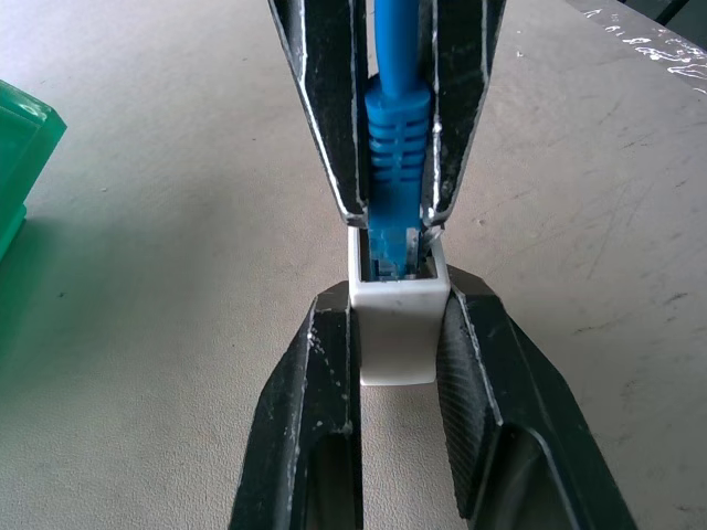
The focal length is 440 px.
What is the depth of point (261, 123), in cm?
18.2
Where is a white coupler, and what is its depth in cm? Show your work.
Location: (394, 337)
Edge pixels: (351, 306), (444, 306)
Apparent size = 444 - 351 = 93 px
Real size ≈ 1.7 cm
Distance from the camera = focal length × real size / apparent size = 440 × 1.7 / 93 = 8.0 cm
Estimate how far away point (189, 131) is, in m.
0.184
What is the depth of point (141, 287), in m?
0.131
